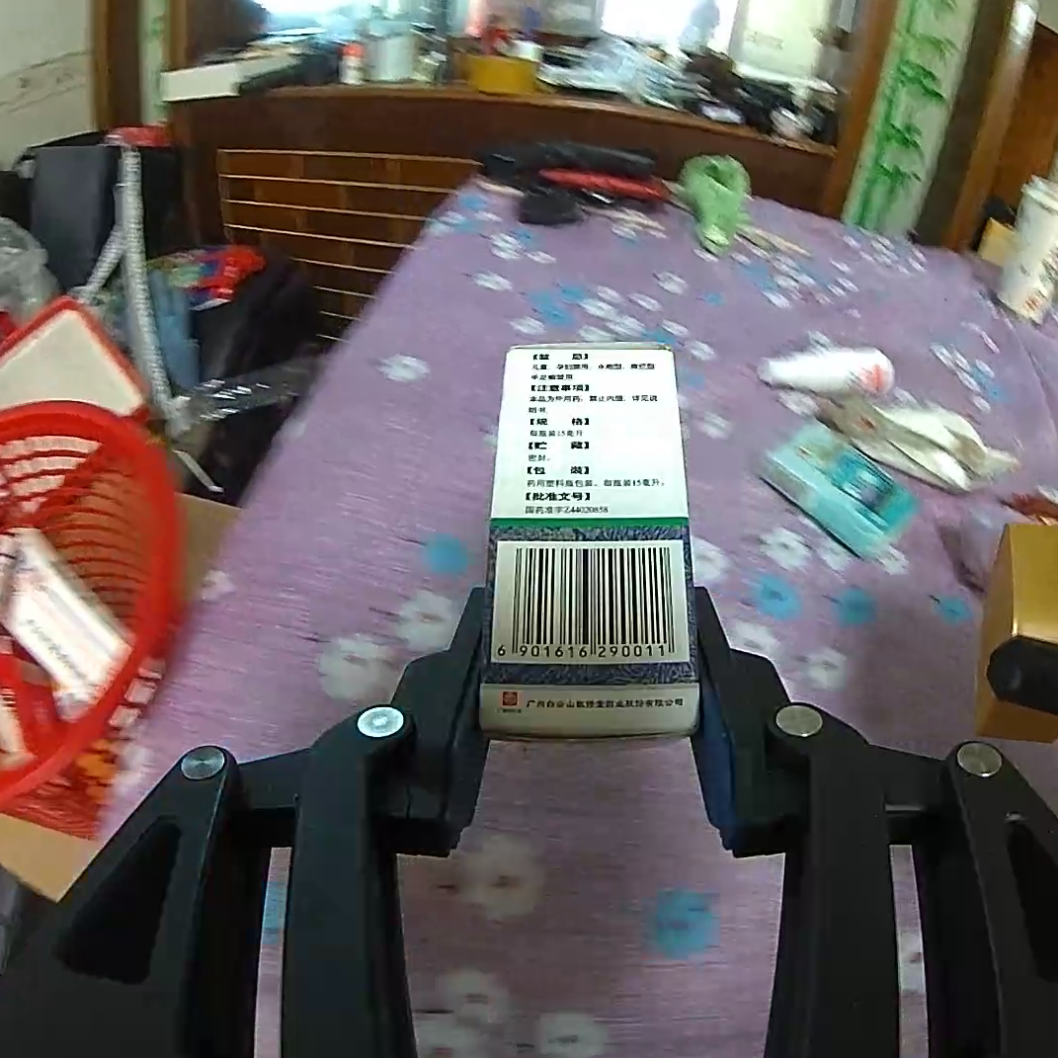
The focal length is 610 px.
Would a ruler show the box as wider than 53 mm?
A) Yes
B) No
B

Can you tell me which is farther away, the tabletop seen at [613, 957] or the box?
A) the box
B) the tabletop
B

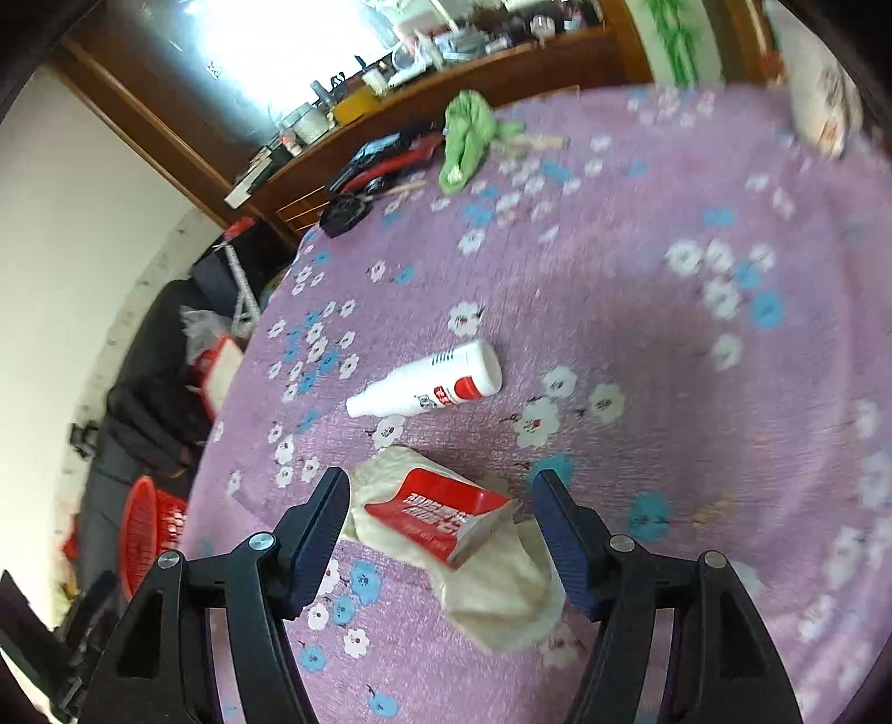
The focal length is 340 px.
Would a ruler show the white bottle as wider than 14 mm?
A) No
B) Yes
B

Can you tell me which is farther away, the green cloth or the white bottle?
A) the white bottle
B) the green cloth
B

